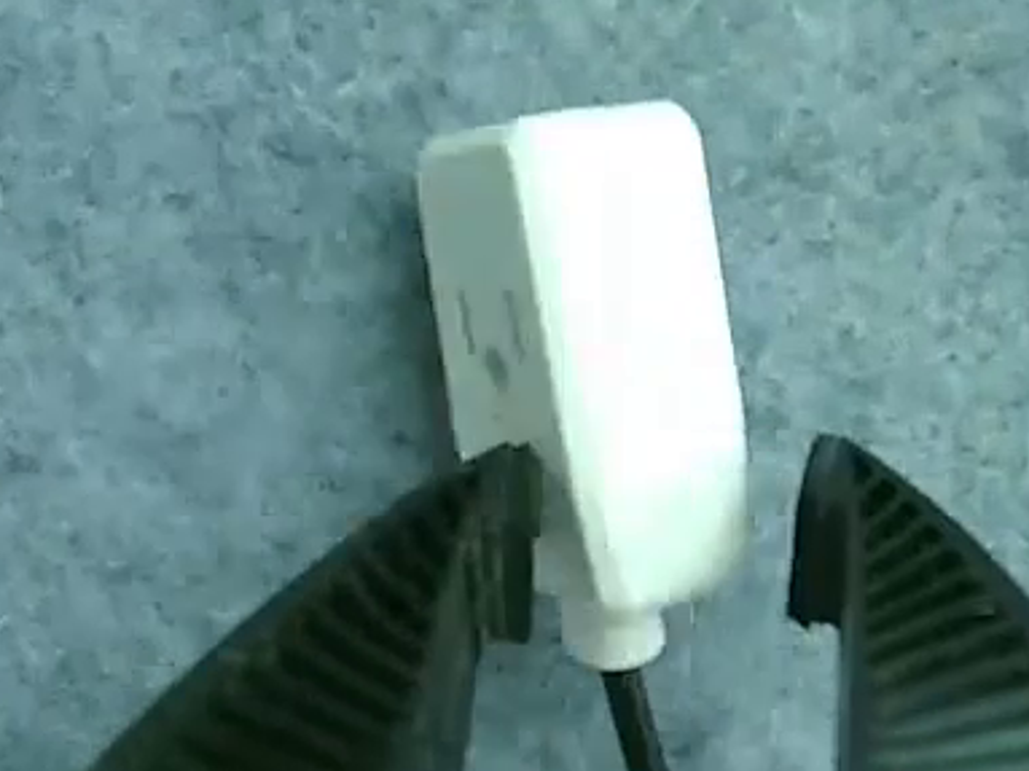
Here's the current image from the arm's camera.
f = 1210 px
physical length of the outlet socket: 2.1 inches
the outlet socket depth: 4.4 inches
